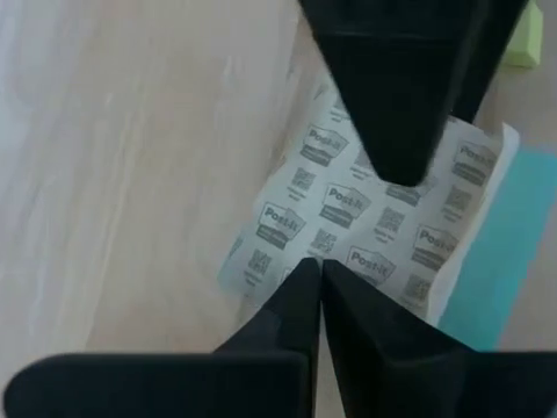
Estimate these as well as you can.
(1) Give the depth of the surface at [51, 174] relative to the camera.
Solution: 12.0 centimetres.
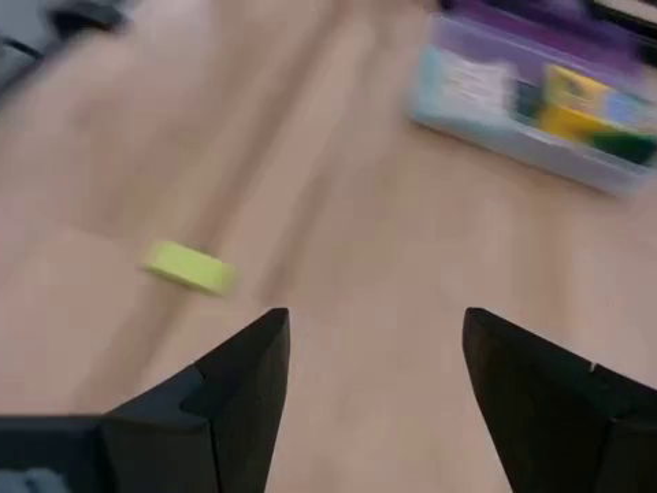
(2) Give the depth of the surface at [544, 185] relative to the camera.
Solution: 36.1 centimetres.
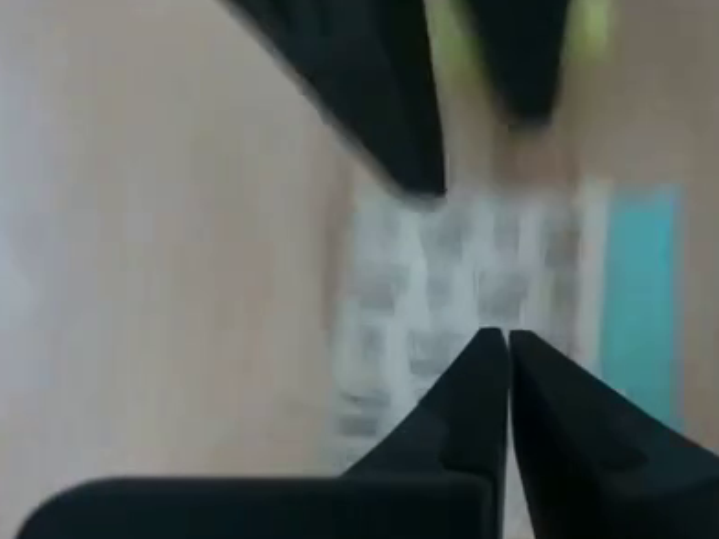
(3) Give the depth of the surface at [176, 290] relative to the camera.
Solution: 17.6 centimetres.
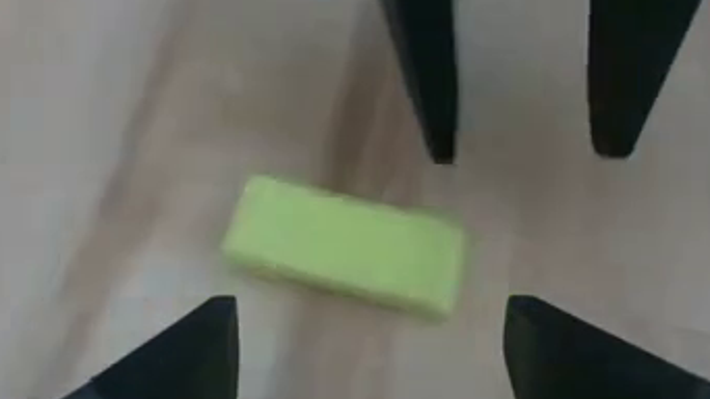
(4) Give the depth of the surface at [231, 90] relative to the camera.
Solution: 16.7 centimetres.
